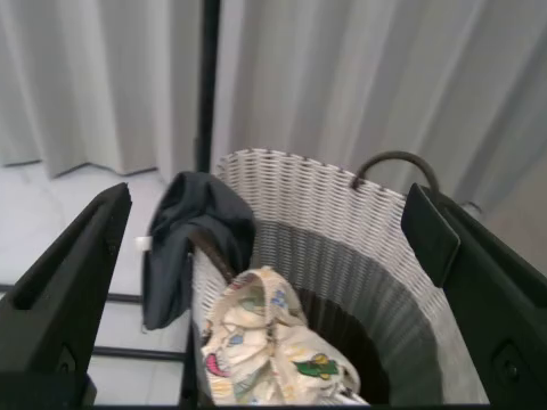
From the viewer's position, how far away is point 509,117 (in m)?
1.245

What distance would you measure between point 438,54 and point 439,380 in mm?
906

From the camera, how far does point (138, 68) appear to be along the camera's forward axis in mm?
1058

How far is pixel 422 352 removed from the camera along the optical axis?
557 millimetres

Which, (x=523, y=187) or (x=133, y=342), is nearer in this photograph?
(x=133, y=342)

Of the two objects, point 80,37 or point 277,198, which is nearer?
point 277,198

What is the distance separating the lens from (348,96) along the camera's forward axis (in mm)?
1132

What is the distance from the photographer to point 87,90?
3.615 ft

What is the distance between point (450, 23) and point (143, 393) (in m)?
1.186

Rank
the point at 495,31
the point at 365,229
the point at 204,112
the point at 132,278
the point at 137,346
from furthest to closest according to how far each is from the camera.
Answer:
the point at 495,31 → the point at 132,278 → the point at 137,346 → the point at 365,229 → the point at 204,112

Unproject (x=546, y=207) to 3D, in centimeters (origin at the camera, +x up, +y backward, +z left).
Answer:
(-0.8, -102.9, -72.3)

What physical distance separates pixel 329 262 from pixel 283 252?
0.101 meters

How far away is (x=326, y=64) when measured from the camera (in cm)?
106.7

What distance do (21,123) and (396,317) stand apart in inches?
49.66

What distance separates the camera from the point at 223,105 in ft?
3.558

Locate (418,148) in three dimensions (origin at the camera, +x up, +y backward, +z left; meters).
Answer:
(0.184, -1.235, -0.469)

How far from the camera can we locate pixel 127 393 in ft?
2.302

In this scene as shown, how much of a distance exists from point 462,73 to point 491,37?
11.2cm

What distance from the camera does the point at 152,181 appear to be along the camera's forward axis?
124.1 centimetres

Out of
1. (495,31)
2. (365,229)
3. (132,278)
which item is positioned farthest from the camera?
(495,31)

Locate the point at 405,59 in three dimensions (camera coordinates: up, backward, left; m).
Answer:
(0.420, -1.086, -0.377)

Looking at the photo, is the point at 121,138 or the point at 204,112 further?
the point at 121,138

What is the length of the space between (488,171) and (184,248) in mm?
1311
